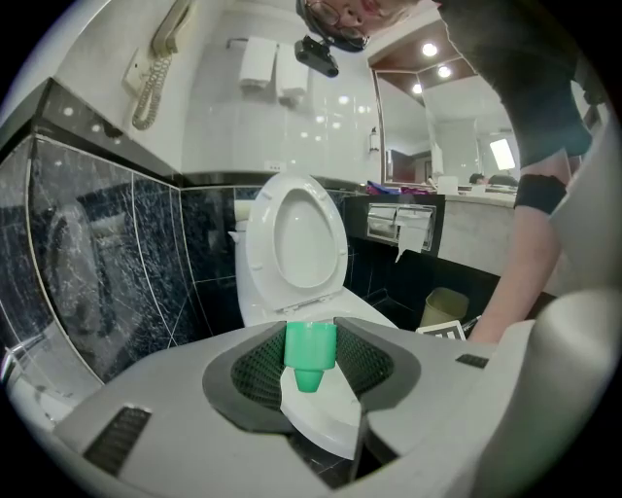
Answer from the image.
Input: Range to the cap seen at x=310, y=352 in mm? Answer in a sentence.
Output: The cap seen at x=310, y=352 appears at a camera distance of 90 mm.
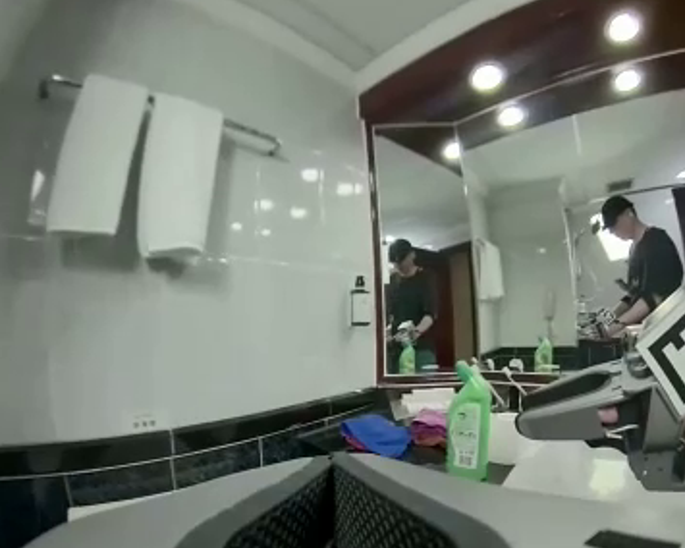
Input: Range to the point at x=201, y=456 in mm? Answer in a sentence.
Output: The point at x=201, y=456 appears at a camera distance of 556 mm.
